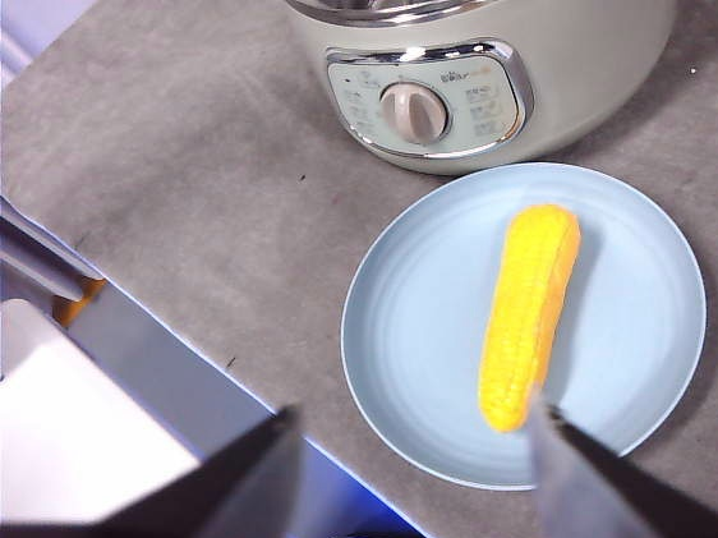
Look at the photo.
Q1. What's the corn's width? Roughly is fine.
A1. 3 cm

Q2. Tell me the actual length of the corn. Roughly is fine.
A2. 13 cm

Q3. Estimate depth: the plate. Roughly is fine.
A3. 31 cm

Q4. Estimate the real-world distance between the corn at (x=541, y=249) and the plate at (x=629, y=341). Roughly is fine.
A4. 7 cm

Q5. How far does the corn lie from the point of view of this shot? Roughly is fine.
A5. 31 cm

